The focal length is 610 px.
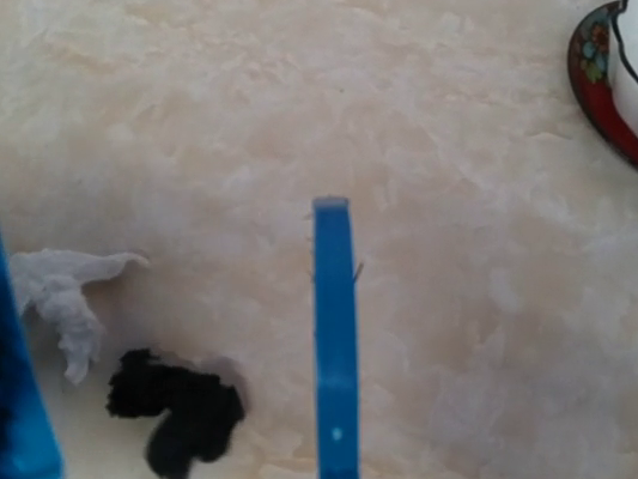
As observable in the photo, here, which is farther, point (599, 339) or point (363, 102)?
point (363, 102)

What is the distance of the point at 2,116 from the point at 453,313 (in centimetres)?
28.9

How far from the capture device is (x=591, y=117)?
329mm

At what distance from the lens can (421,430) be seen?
269 millimetres

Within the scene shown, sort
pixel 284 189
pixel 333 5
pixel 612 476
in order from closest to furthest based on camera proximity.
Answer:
pixel 612 476 < pixel 284 189 < pixel 333 5

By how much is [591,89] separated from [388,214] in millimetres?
151

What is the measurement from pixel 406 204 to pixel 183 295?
12.4 cm

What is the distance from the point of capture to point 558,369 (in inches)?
11.03

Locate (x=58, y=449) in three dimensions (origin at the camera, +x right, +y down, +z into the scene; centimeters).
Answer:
(-7.7, 6.2, 16.7)

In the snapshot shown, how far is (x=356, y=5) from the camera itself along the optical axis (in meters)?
0.386

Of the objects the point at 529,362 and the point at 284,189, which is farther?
the point at 284,189

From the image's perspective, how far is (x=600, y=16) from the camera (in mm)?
360

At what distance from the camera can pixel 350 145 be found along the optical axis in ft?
1.105

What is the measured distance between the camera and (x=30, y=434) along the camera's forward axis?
0.547ft

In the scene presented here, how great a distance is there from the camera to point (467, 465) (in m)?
0.262

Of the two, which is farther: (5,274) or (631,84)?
(631,84)

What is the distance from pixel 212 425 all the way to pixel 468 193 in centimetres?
17.8

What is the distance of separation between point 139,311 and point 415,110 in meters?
0.190

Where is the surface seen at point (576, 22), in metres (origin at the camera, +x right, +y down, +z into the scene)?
(0.175, -0.148, 0.382)

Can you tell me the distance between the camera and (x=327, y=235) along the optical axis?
0.437 feet

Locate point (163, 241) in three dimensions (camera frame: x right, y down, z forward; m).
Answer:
(-0.080, 0.001, 0.311)

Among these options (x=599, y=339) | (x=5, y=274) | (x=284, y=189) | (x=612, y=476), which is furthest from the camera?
(x=284, y=189)

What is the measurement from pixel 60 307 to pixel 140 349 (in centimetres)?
4.9
